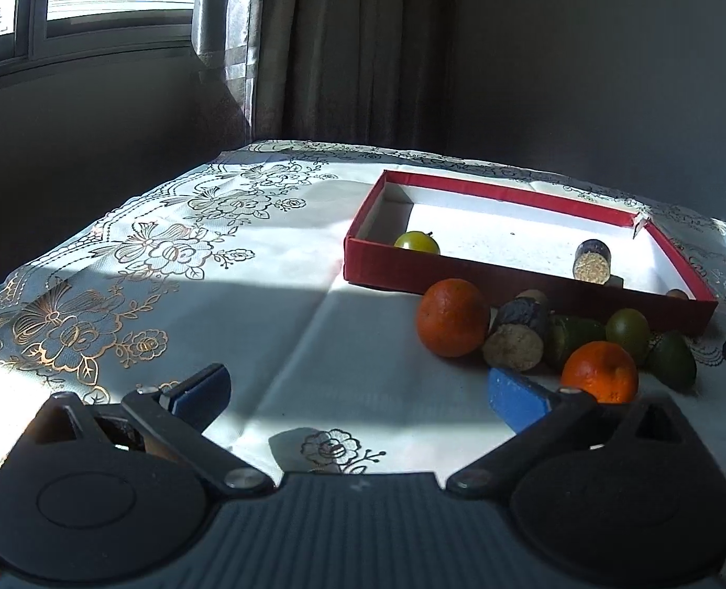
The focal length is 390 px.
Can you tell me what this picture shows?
A gripper faces a table with a floral cloth, where orange fruits, green produce and dark cut pieces sit in front of a shallow red-sided box with a few more items inside.
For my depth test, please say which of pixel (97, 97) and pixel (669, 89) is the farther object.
pixel (669, 89)
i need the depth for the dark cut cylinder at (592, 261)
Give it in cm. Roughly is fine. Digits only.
28
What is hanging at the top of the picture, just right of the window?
It is a curtain.
